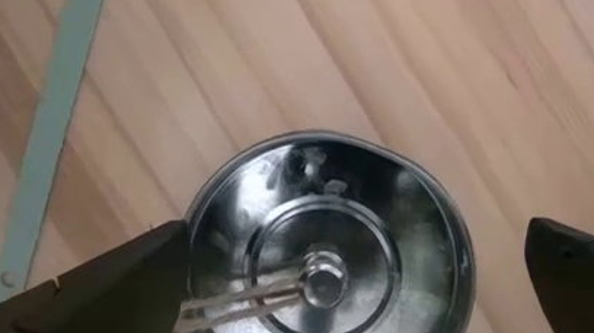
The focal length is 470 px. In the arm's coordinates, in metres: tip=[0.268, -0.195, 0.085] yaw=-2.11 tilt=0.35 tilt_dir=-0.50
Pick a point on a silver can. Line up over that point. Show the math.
Silver can: at (328, 236)
Where the gripper would land: (363, 241)
Offset right in the picture ≈ -0.008 m
Offset up in the picture ≈ 0.001 m
Picture right, in the arm's axes = (cos(yaw), sin(yaw)) = (cos(-2.11), sin(-2.11)) = (-0.513, -0.858)
Picture up, in the arm's axes = (-sin(yaw), cos(yaw)) = (0.858, -0.513)
Move = offset right × picture right + offset up × picture up = -0.008 × (-0.513, -0.858) + 0.001 × (0.858, -0.513) = (0.005, 0.006) m
Goal = tip + move = (0.268, -0.195) + (0.005, 0.006) = (0.273, -0.189) m
Length of the move = √(0.005² + 0.006²) = 0.008 m
Lined up already (within 0.02 m)? 0.008 < 0.02, so yes
